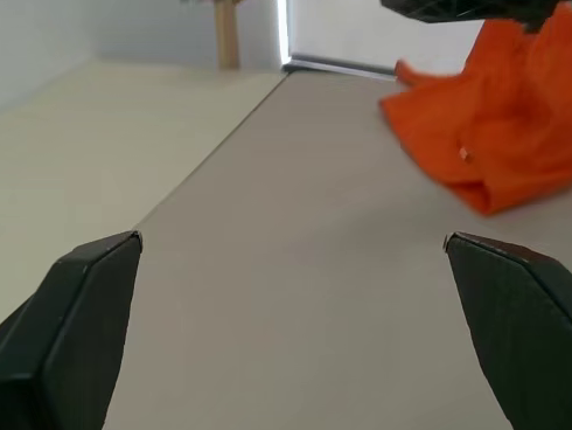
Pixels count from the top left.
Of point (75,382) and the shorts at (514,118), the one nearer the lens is point (75,382).
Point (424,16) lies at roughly 26.2 centimetres from the camera.
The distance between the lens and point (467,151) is 48.8 centimetres.
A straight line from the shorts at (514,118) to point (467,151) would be 7.8 centimetres long.
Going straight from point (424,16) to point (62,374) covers 26.4 centimetres.
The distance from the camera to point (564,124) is 45.7 centimetres.
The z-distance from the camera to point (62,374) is 6.0 centimetres.
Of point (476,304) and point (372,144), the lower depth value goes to point (476,304).
